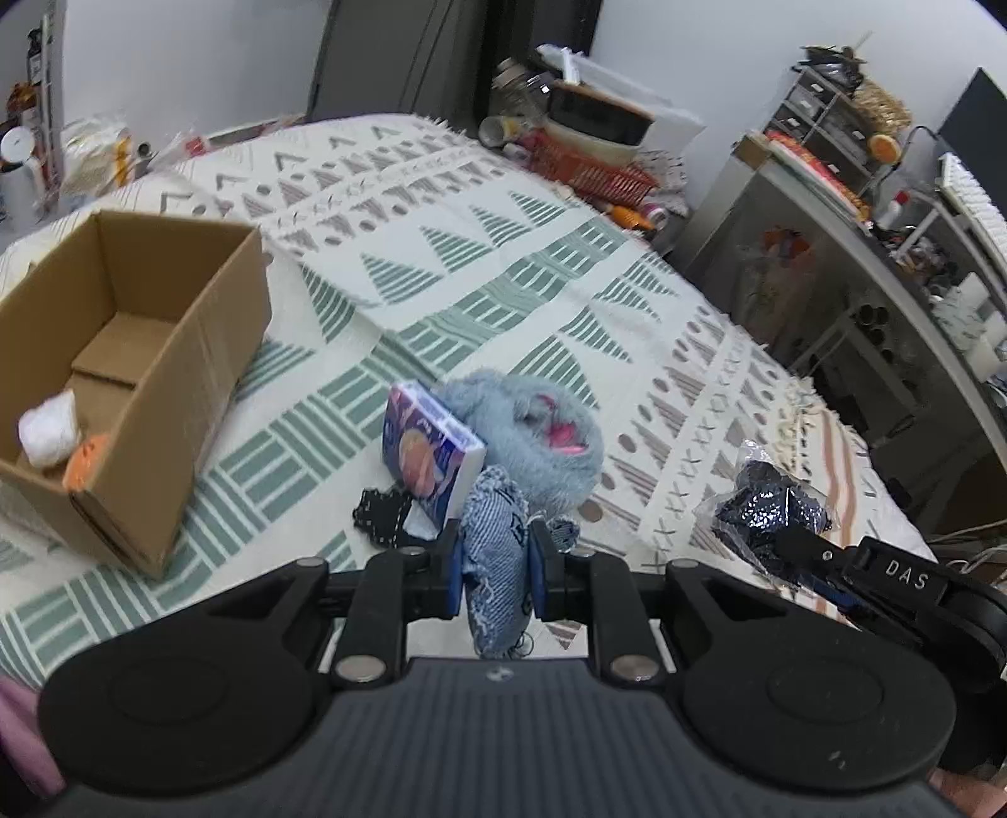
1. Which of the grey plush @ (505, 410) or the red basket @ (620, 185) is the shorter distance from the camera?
grey plush
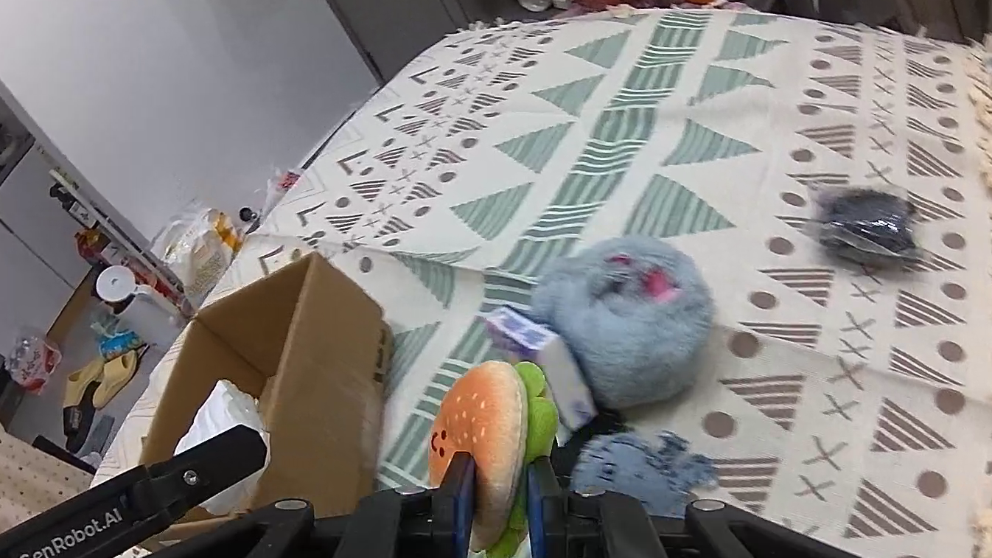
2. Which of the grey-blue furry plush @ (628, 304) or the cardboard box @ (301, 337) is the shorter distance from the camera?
grey-blue furry plush
